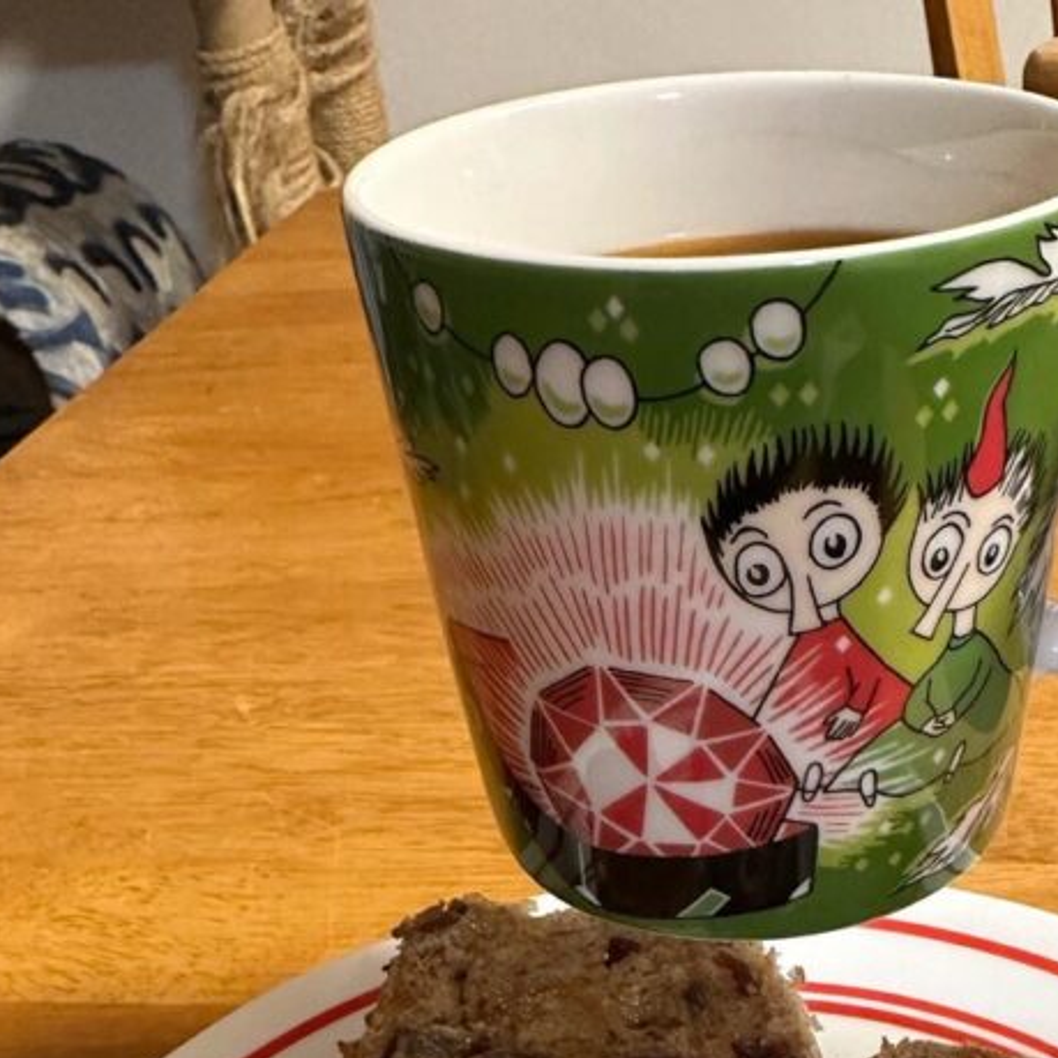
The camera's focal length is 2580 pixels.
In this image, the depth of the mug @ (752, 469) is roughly 0.26 m.
